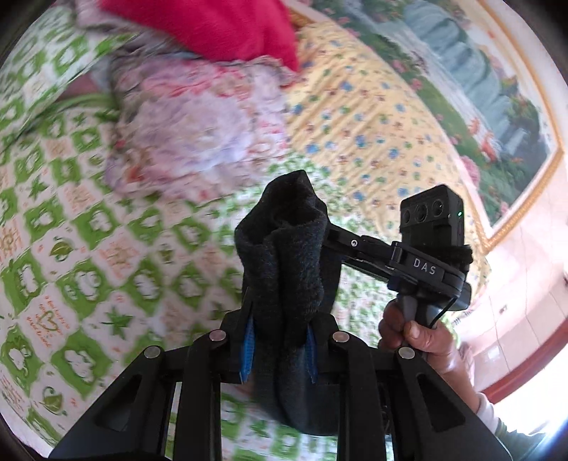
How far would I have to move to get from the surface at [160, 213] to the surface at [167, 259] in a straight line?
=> approximately 5.4 cm
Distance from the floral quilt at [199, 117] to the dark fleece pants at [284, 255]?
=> approximately 28.1 cm
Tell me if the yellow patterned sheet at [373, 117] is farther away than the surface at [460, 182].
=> nope
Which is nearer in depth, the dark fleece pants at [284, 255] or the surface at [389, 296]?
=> the dark fleece pants at [284, 255]
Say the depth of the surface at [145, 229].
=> approximately 19.3 cm
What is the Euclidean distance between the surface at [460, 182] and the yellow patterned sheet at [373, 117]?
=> approximately 51.1 cm
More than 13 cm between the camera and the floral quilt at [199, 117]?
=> yep
